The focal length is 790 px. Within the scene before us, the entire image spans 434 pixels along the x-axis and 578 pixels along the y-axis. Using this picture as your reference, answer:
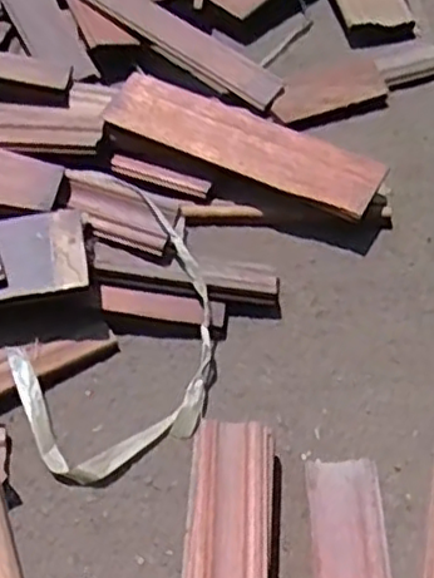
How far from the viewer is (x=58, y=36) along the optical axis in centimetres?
109.1

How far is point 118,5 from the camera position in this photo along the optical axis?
1137mm

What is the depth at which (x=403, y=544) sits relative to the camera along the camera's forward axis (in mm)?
674

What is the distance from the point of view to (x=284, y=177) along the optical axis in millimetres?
896

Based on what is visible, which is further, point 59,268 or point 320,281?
point 320,281

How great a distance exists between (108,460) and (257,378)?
0.577 feet

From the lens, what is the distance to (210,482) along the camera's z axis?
2.108 ft

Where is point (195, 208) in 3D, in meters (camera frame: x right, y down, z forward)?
(-0.024, -0.084, 0.870)

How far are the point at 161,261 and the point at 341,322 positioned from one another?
20.0 cm

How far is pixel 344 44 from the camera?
1.176 metres

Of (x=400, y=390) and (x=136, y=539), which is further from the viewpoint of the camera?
(x=400, y=390)

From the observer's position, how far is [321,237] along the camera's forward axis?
915 mm

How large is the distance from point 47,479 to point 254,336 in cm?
25.9

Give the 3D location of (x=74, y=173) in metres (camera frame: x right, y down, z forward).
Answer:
(-0.152, -0.121, 0.860)

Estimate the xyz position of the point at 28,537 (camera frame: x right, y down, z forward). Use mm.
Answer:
(-165, 216, 663)

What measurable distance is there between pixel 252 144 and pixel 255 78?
0.145 m

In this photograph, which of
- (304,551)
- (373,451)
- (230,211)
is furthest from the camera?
(230,211)

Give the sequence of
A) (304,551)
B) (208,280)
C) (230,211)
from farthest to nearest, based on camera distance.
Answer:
(230,211) > (208,280) > (304,551)

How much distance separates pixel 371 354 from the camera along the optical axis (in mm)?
807

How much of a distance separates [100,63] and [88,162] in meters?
0.223

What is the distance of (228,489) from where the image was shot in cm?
63.6

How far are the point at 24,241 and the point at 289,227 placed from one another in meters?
0.308

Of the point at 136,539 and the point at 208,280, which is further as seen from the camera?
the point at 208,280
